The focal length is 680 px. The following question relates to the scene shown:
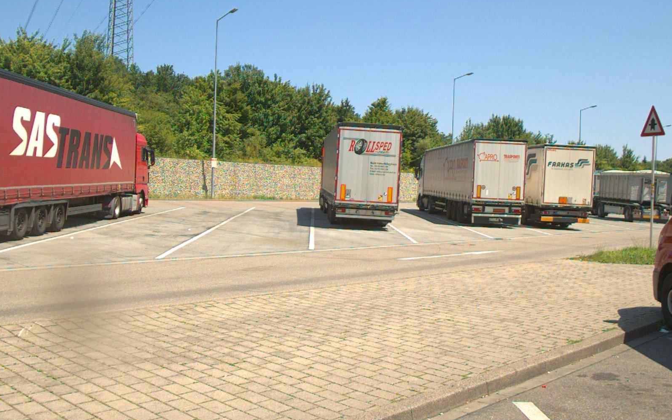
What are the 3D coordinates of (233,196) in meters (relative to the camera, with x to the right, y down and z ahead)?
(-7.52, -0.93, 49.55)

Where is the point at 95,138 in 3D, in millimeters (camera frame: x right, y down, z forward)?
(-8135, -2302, 22810)

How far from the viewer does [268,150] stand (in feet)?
184

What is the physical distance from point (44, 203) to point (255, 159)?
1384 inches

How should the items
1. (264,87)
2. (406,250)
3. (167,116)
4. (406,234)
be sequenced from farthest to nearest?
1. (264,87)
2. (167,116)
3. (406,234)
4. (406,250)

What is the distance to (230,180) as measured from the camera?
49.7 meters

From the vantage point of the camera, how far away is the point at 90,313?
818 centimetres

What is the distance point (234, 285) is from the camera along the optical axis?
10.8 m

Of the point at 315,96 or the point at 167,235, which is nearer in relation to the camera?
the point at 167,235

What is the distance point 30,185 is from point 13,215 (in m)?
1.24

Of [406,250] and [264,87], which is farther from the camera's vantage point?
[264,87]

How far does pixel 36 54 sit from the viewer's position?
144ft

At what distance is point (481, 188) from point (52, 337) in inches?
1091

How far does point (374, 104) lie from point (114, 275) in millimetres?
60186

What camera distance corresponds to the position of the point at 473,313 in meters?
8.33

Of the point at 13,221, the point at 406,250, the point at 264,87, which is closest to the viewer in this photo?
the point at 13,221

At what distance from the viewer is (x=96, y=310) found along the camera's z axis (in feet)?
27.5

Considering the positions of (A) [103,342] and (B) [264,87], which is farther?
(B) [264,87]

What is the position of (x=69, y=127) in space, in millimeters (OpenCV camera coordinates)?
(-8034, -2363, 20336)

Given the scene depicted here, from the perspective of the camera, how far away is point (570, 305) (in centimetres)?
912

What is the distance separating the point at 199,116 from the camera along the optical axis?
5103 centimetres

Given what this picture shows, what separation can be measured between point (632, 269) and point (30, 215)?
1480cm

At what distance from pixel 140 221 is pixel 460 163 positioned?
1683 centimetres
